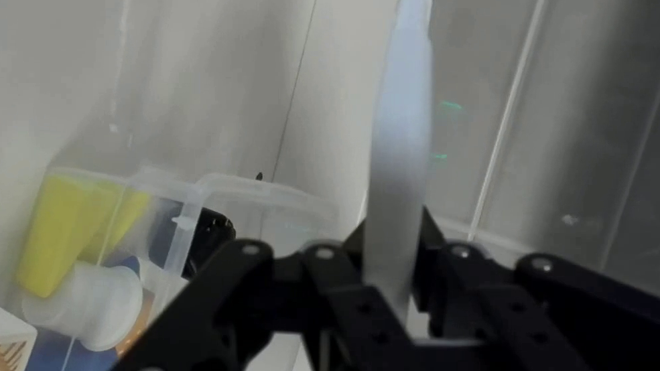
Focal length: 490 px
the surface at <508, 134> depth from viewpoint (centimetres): 45.3
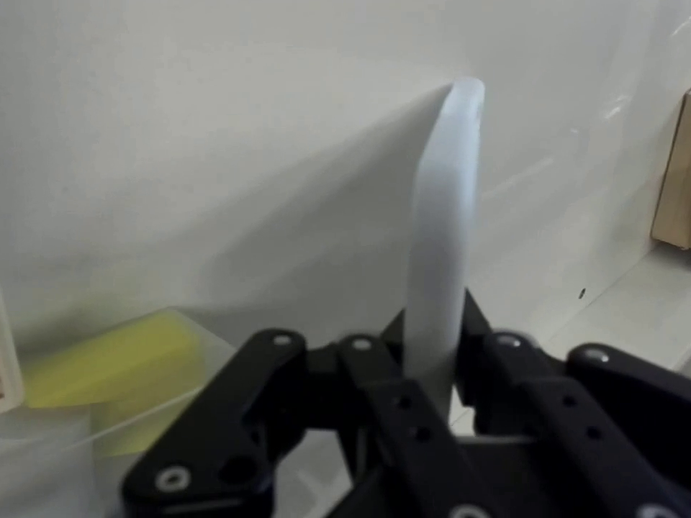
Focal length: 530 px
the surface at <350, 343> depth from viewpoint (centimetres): 12.6
